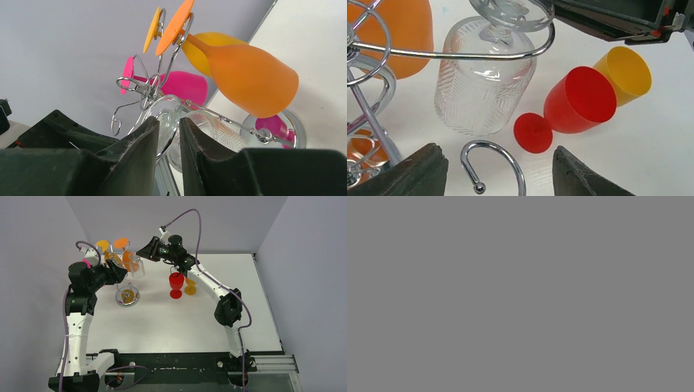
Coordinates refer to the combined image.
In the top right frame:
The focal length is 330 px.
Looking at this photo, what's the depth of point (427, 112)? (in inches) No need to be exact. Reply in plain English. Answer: The distance between the lens and point (427, 112) is 20 inches.
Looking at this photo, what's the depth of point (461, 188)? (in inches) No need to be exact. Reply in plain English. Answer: The distance between the lens and point (461, 188) is 19 inches.
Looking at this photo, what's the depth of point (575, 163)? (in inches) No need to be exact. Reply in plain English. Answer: The distance between the lens and point (575, 163) is 5 inches.
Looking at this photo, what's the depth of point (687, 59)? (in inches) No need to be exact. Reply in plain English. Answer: The distance between the lens and point (687, 59) is 34 inches.
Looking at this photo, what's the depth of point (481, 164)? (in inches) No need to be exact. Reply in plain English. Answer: The distance between the lens and point (481, 164) is 20 inches.
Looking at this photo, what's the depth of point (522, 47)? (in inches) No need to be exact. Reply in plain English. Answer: The distance between the lens and point (522, 47) is 8 inches.
